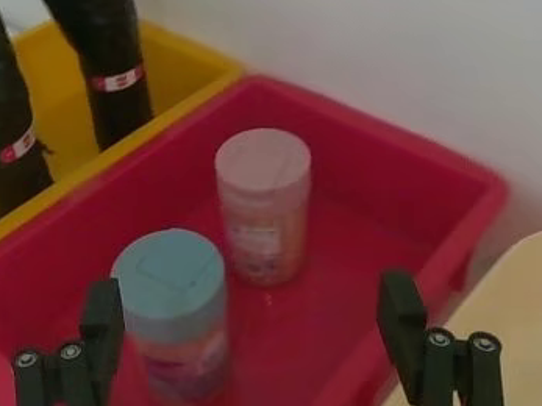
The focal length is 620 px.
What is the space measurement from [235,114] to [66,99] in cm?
16.9

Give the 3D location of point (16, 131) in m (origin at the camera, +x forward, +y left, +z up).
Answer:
(0.326, 0.140, 0.039)

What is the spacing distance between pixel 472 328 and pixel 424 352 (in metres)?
0.123

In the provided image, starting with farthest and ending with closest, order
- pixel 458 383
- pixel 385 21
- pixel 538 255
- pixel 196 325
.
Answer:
pixel 385 21 → pixel 538 255 → pixel 196 325 → pixel 458 383

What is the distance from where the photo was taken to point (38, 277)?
0.313 m

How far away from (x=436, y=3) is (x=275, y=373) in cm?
20.1

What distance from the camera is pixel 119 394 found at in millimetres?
310

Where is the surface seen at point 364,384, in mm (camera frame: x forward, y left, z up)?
(244, -35, -69)

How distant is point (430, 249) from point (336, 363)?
92mm

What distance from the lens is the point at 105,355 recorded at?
148 mm

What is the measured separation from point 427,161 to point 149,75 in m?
0.226

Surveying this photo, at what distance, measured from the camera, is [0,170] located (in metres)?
0.332

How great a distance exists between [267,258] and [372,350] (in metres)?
0.100

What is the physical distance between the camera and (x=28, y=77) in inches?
17.67

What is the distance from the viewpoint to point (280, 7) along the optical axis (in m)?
0.364

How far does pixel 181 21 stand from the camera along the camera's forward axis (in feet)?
1.404

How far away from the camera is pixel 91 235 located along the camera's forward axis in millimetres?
331

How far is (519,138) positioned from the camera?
1.036ft

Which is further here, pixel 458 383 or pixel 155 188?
pixel 155 188

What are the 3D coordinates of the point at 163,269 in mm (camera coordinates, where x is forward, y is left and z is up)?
(262, 46, -28)

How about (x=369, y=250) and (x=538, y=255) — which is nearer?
(x=538, y=255)

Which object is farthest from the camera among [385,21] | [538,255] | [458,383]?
[385,21]

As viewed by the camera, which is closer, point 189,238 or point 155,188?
point 189,238
